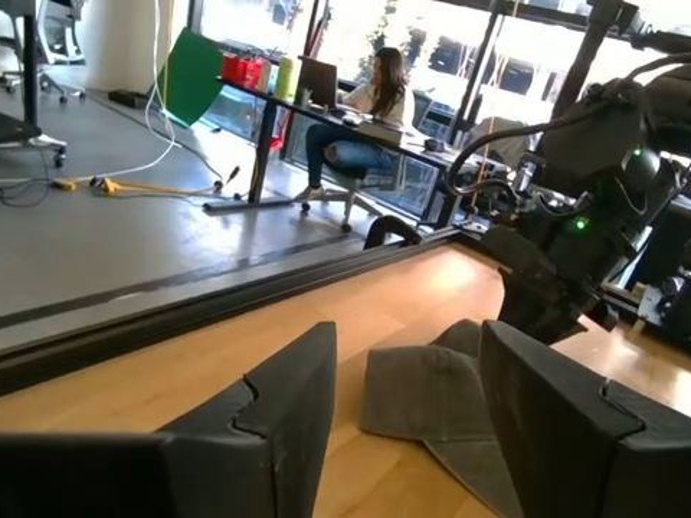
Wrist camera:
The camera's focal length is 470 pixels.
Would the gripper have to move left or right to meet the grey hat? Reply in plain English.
The grey hat is positioned to the gripper's right.

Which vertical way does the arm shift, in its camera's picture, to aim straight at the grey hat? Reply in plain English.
In the wrist camera image, pointing straight at the grey hat requires the gripper to move down.

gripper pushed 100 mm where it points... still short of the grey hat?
Yep

